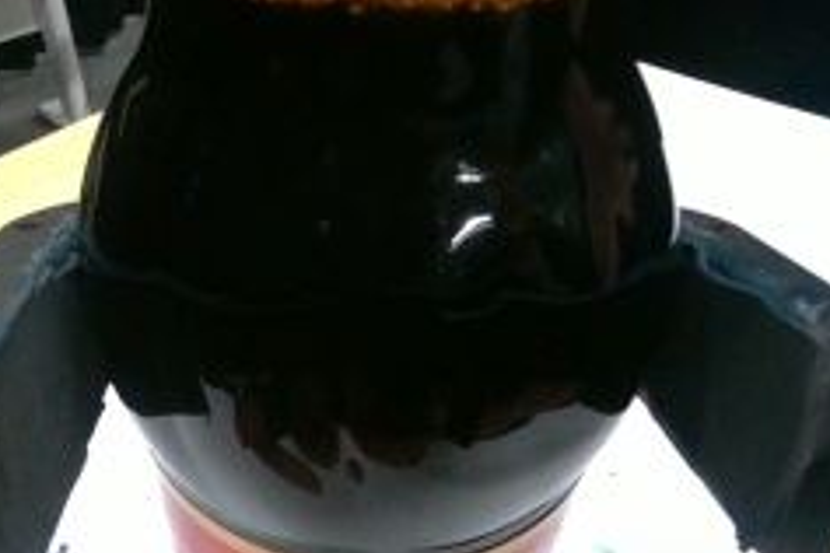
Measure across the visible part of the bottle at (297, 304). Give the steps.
True size: about 6.5 cm
Endpoints: (89, 304), (663, 304)
Size in the image = 663 - 89 = 574 px
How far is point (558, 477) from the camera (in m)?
0.086
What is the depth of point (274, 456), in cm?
7.9
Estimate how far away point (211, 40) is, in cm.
7.1
